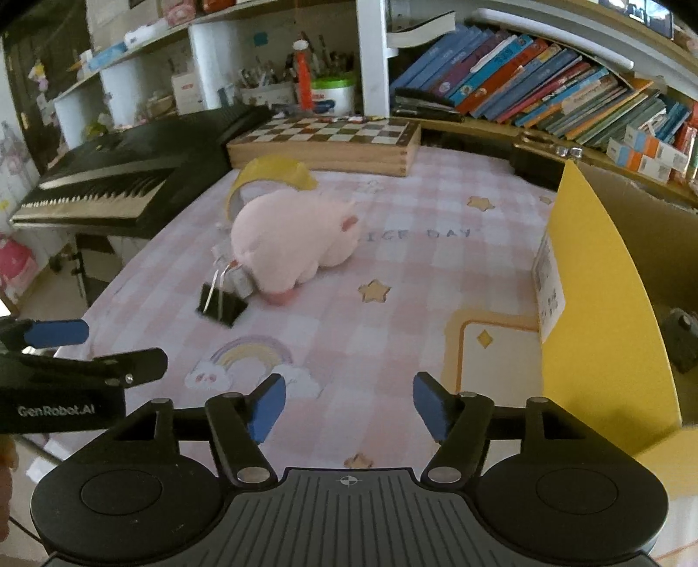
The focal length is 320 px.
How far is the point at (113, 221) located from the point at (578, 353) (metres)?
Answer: Going straight from the point at (113, 221) to the point at (578, 353) covers 0.604 metres.
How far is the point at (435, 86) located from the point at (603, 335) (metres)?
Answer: Going straight from the point at (435, 86) to the point at (603, 335) covers 0.558 metres.
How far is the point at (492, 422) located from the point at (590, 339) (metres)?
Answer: Going straight from the point at (492, 422) to the point at (590, 339) covers 0.109 metres.
